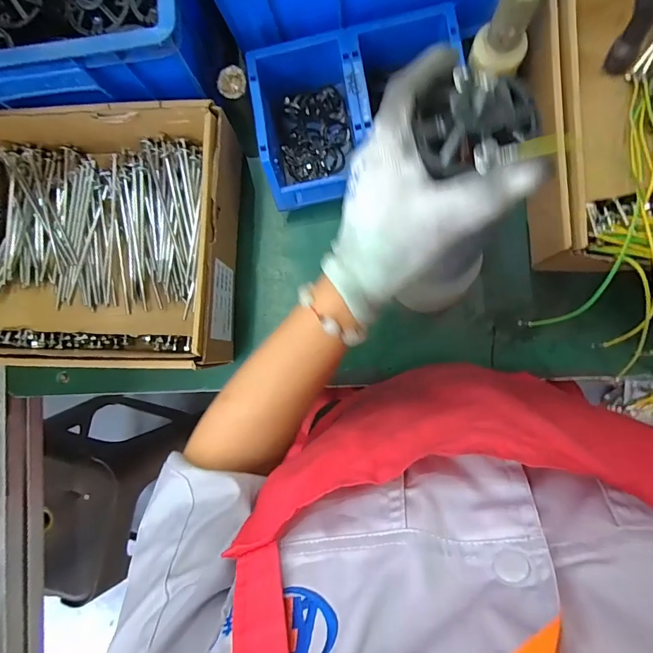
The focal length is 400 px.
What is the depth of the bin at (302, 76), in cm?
44.2
